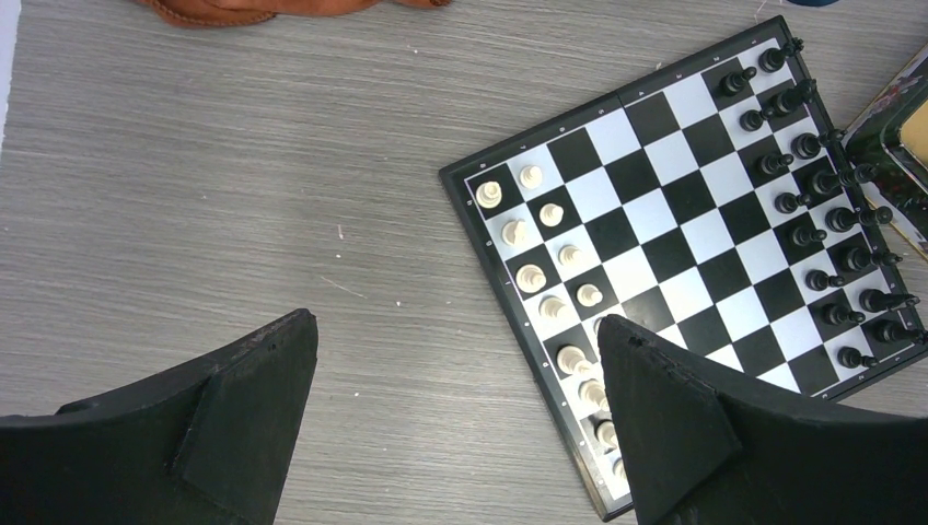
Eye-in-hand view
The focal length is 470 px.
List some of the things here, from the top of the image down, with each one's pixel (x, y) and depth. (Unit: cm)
1. black chess piece: [772, 60], 33.9 cm
2. black chess piece: [732, 84], 33.9 cm
3. black chess piece: [772, 163], 33.8 cm
4. white chess piece: [530, 177], 32.7 cm
5. white chess piece: [488, 196], 31.5 cm
6. black and white chessboard: [648, 202], 34.2 cm
7. black chess piece: [786, 202], 34.2 cm
8. white chess piece: [551, 214], 32.3 cm
9. black chess piece: [842, 220], 34.1 cm
10. white chess piece: [514, 233], 31.7 cm
11. black chess piece: [802, 236], 34.3 cm
12. white chess piece: [530, 279], 32.8 cm
13. black chess piece: [816, 280], 34.0 cm
14. white chess piece: [589, 295], 32.3 cm
15. black chess piece: [873, 300], 34.2 cm
16. black chess piece: [835, 314], 34.1 cm
17. black chess piece: [848, 357], 34.2 cm
18. white chess piece: [571, 360], 31.8 cm

